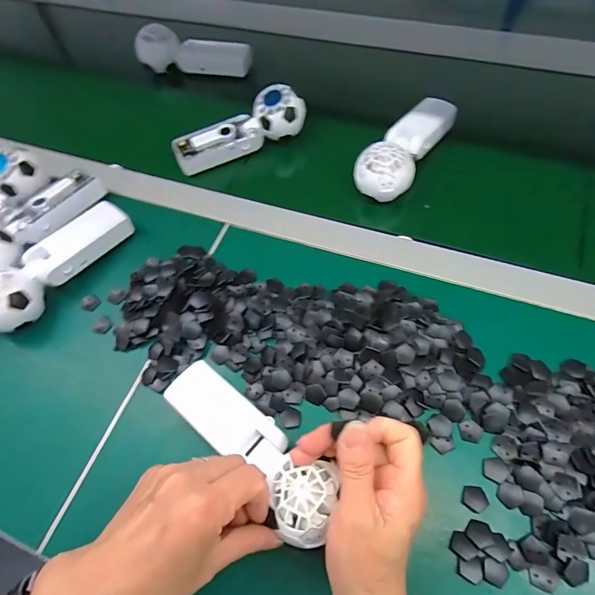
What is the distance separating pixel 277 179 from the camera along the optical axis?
0.559 metres

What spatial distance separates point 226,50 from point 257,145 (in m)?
0.190

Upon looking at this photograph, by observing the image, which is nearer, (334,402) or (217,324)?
(334,402)

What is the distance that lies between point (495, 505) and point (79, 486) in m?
0.340

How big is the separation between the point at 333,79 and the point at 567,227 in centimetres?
37.1

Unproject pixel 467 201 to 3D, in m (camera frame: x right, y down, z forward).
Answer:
(0.203, -0.115, 0.467)

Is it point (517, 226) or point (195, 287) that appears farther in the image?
point (517, 226)

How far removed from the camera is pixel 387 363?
1.149ft

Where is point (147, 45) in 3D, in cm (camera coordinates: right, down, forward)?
(-22.5, -37.8, 58.7)

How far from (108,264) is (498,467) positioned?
16.95 inches

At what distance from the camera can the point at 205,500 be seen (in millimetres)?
228

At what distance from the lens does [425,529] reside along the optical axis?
0.980ft

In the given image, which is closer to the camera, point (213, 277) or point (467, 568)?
point (467, 568)

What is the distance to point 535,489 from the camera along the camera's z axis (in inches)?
11.85

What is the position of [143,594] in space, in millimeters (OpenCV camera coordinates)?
(-84, 162, 213)

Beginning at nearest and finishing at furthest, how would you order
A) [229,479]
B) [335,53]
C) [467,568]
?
1. [229,479]
2. [467,568]
3. [335,53]

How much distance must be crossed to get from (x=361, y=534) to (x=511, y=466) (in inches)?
6.11

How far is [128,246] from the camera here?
44.9 cm

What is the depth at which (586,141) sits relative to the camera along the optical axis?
52.1 cm

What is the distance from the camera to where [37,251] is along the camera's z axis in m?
0.407

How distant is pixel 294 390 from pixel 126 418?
15.6 cm

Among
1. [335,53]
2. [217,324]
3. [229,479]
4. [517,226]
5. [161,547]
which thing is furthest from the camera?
[335,53]

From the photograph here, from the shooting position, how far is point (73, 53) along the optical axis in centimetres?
146.0
